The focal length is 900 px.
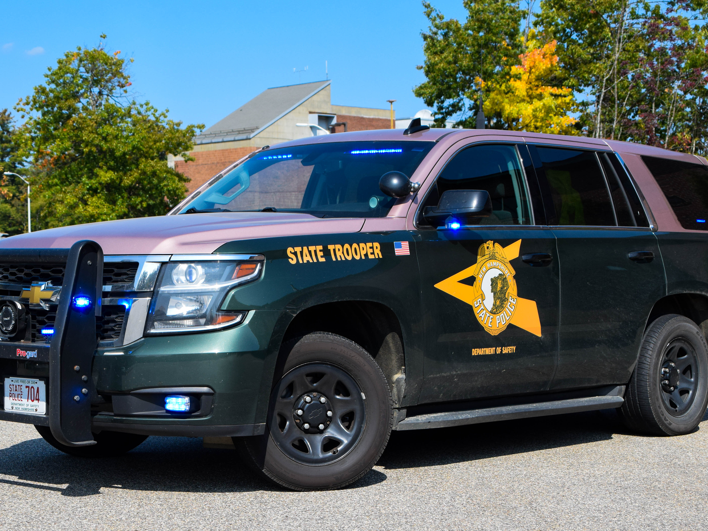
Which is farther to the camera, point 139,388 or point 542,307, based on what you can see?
point 542,307

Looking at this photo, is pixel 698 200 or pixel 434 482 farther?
pixel 698 200

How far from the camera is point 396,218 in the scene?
511cm

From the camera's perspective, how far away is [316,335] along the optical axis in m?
4.72

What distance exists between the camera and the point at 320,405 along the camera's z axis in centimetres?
473

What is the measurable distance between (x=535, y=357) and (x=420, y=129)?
5.40ft

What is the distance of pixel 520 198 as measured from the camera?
5808 millimetres

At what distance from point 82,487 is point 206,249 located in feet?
5.32

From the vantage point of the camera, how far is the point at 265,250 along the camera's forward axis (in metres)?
4.48

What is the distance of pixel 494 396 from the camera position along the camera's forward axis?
558cm

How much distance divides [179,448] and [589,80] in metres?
29.8

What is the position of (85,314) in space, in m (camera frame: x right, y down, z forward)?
(-1.28, 0.23, 4.28)

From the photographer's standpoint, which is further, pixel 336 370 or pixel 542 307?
pixel 542 307

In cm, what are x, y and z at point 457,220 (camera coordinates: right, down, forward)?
(60, -27, 528)

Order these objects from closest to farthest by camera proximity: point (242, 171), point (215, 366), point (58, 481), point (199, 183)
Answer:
point (215, 366) → point (58, 481) → point (242, 171) → point (199, 183)

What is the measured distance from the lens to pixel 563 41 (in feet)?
109

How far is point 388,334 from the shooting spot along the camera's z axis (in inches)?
200

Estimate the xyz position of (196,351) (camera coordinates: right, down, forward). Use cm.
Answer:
(-75, 41, 425)

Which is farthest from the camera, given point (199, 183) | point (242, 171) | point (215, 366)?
point (199, 183)

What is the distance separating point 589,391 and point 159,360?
10.8 feet

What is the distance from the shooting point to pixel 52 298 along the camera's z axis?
4547 mm

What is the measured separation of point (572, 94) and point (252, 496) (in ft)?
98.2

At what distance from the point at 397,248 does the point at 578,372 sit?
174cm
